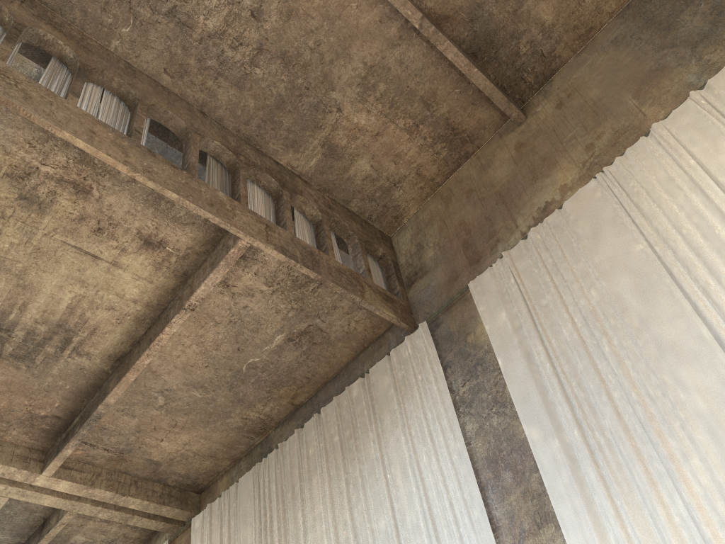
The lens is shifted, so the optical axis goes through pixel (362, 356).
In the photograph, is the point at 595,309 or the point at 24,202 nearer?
the point at 595,309

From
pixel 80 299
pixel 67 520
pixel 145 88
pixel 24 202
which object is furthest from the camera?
pixel 67 520

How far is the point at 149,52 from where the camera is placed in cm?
961

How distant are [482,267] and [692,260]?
11.8 ft

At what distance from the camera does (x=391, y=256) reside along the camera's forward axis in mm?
12312

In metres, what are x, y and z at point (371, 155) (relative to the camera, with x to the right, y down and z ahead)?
(0.16, -3.69, 11.46)

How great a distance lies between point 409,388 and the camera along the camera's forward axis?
1037 centimetres

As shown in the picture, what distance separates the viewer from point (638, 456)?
695 cm

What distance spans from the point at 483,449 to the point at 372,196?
5.68m

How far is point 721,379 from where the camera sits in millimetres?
6596

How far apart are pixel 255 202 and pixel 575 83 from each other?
224 inches

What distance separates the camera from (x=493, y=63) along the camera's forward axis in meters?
10.5

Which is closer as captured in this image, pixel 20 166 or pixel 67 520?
pixel 20 166

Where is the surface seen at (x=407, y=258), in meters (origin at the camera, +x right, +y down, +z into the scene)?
(0.88, -1.91, 12.13)

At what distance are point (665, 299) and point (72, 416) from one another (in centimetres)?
1064

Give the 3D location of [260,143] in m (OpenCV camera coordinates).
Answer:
(-1.79, -3.75, 10.97)

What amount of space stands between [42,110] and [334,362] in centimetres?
652

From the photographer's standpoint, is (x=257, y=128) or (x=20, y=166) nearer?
(x=20, y=166)

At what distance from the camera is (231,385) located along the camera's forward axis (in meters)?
12.3

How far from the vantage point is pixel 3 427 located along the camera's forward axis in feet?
39.9

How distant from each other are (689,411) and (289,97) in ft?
25.6

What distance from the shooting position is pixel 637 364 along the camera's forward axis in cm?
740

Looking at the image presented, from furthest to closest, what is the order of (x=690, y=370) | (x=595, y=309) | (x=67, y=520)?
(x=67, y=520) > (x=595, y=309) > (x=690, y=370)
